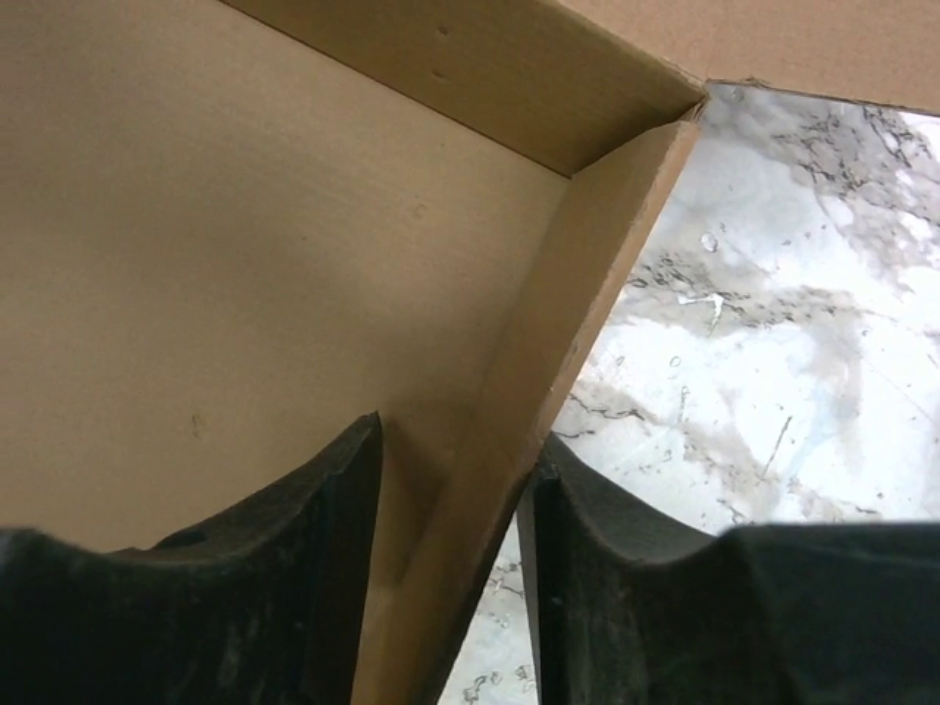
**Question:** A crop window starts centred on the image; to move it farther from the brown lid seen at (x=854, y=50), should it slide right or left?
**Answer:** left

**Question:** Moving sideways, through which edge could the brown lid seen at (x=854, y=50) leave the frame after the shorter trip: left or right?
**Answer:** right

